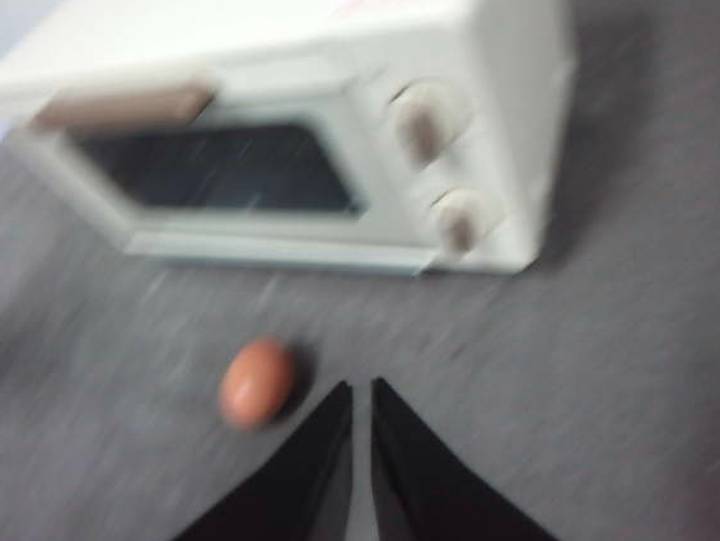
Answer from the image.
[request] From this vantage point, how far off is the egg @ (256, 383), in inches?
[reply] Estimated at 14.3 inches.
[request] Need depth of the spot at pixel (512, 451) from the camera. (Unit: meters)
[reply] 0.320 meters.
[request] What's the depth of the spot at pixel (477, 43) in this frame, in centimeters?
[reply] Looks like 23.9 centimeters.
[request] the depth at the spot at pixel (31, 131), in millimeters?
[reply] Close to 412 millimeters.
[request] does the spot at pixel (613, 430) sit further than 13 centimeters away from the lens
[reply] Yes.
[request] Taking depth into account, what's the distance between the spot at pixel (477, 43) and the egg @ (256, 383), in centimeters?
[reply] Somewhere around 23.6 centimeters.
